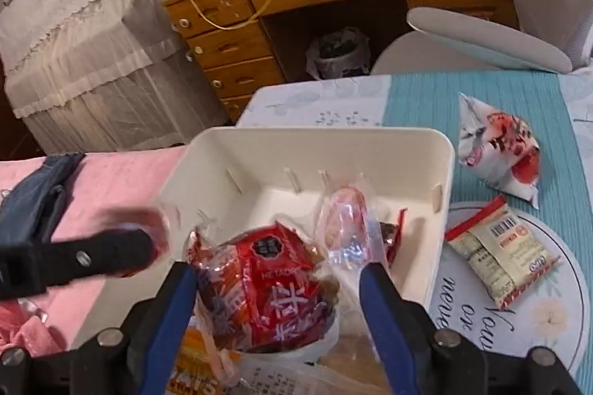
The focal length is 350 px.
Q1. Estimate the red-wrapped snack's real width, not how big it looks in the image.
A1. ~0.048 m

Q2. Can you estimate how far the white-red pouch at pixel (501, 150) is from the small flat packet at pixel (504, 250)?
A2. ~0.081 m

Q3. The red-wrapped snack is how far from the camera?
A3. ~0.112 m

